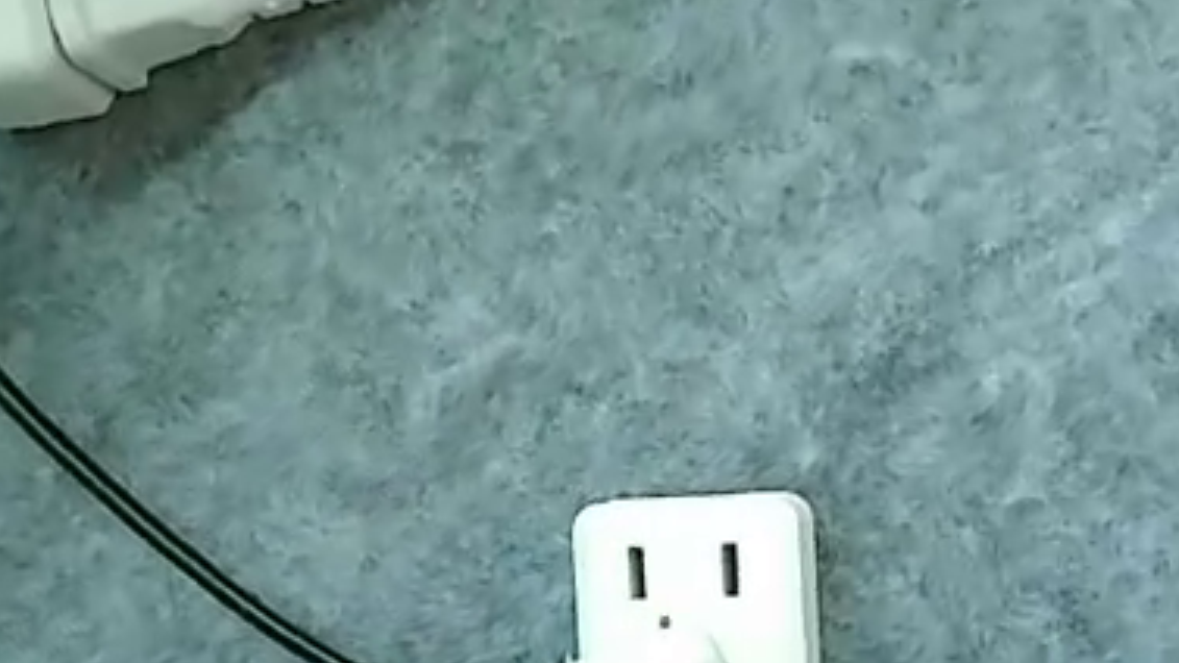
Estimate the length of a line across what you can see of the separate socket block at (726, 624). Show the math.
Actual span ≈ 3.1 cm
Edges: (580, 632), (818, 620)
Apparent span = √((818 − 580)² + (632 − 620)²) = 238 px
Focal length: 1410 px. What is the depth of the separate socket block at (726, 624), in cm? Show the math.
Depth = focal length × actual span / apparent span = 1410 × 3.1 / 238 = 18.4 cm
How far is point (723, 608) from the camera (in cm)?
18.0
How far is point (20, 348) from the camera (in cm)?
21.0
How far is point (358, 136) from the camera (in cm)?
20.2
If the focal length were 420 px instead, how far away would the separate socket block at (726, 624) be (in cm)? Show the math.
Depth = focal length × actual span / apparent span = 420 × 3.1 / 238 = 5.5 cm
